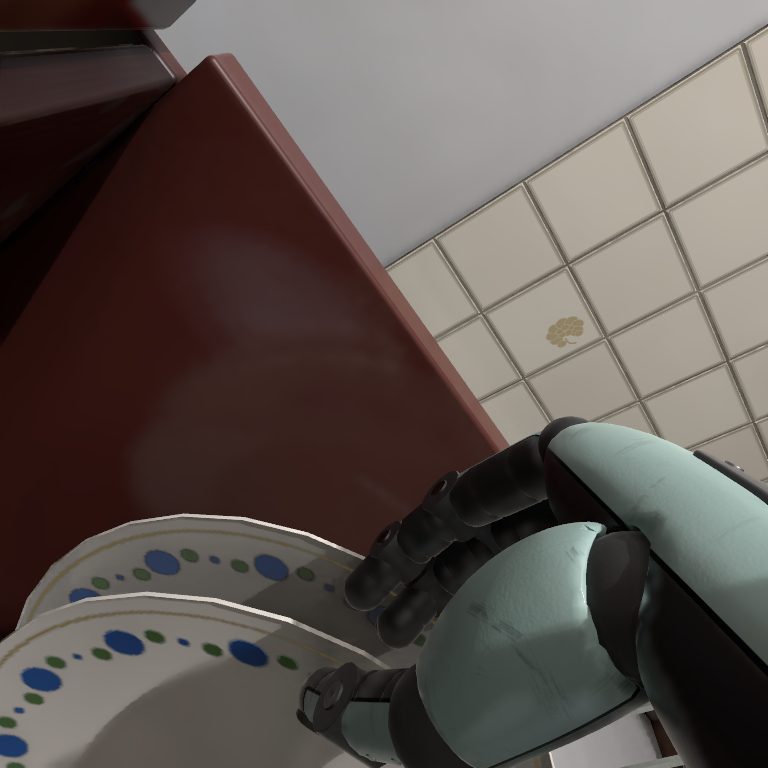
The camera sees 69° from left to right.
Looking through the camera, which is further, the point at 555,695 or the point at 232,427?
the point at 232,427

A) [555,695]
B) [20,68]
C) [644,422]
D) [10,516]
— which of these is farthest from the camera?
[644,422]

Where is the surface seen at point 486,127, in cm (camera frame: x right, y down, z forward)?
(14.3, -35.9, 78.0)

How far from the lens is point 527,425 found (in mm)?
1043

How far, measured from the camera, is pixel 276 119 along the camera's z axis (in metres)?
0.170

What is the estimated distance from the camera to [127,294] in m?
0.187

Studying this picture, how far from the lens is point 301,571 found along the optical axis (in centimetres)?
17.2

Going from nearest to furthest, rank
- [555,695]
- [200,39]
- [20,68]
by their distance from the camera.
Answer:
[555,695], [20,68], [200,39]

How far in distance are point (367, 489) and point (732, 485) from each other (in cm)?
16.7

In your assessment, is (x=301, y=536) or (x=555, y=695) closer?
(x=555, y=695)

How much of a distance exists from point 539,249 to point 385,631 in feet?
2.623

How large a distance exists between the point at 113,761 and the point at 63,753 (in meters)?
0.018

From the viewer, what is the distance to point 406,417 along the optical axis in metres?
0.209

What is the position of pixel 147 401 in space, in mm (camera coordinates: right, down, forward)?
(-89, 7, 211)

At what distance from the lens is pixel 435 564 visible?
6.12 inches

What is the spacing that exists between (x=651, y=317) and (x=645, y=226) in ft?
0.512

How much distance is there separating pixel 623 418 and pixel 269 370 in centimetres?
95.5

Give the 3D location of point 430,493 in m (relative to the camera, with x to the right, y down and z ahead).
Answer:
(0.012, 0.029, 0.149)

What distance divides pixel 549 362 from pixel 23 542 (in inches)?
33.44

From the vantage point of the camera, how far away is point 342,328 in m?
0.190

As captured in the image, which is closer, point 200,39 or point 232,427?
point 232,427

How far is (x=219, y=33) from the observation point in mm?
737

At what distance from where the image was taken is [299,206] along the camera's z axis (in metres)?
0.168
